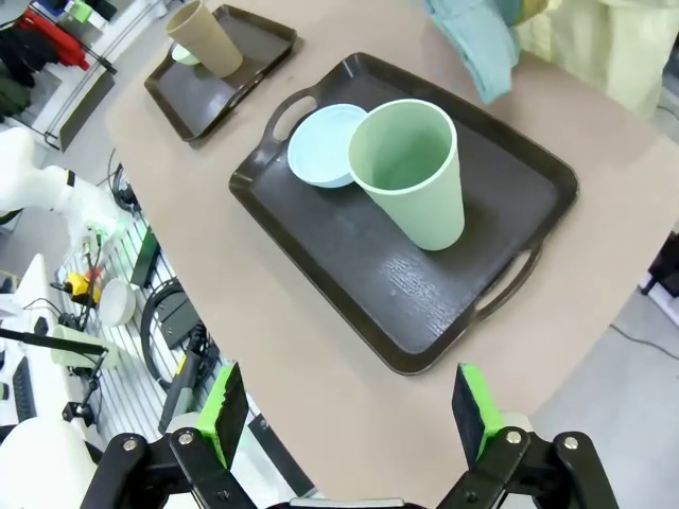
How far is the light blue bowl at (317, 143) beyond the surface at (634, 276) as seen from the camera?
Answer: 0.133 metres.
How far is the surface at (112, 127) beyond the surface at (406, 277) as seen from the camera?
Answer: 0.427 metres.
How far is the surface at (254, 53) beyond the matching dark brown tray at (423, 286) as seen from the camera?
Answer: 0.259 metres.
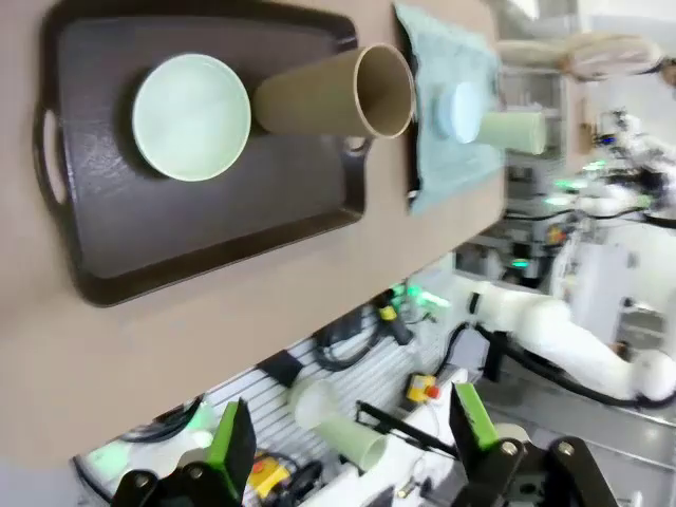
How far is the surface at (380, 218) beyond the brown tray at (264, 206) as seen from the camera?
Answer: 0.172 metres.
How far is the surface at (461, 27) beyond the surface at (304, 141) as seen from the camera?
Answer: 0.236 metres.
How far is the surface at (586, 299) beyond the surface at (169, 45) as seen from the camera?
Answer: 1.939 metres.
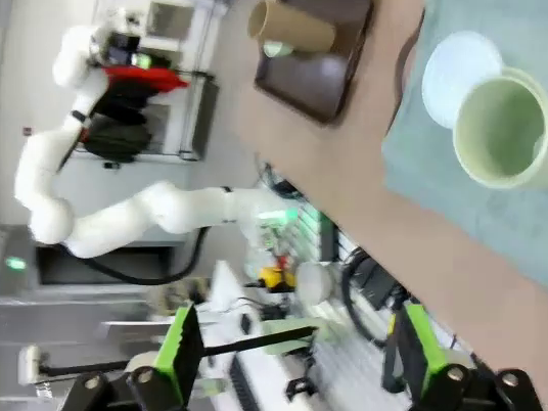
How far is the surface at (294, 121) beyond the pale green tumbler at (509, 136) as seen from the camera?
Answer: 0.508 metres.
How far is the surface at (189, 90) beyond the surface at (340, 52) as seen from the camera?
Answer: 3.502 metres.
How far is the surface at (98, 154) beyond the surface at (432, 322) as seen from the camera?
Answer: 3.380 metres.
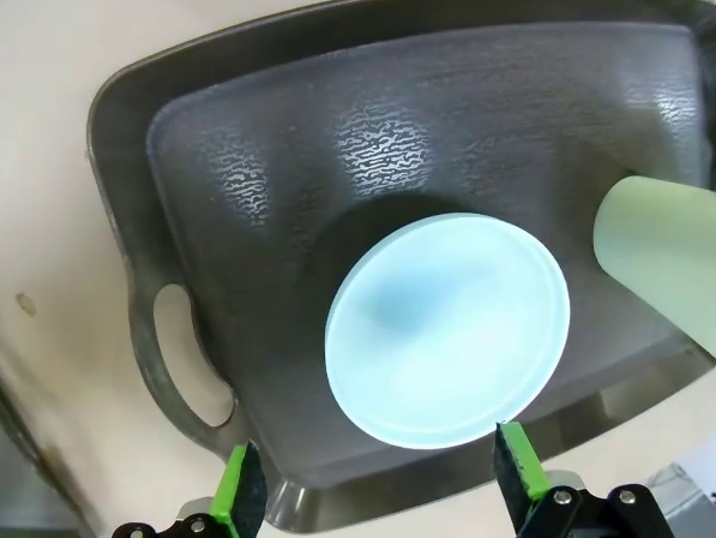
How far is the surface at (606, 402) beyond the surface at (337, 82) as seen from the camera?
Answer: 0.087 metres.
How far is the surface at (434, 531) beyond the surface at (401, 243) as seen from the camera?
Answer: 0.154 metres.
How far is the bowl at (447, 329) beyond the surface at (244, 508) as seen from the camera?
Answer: 0.060 metres.
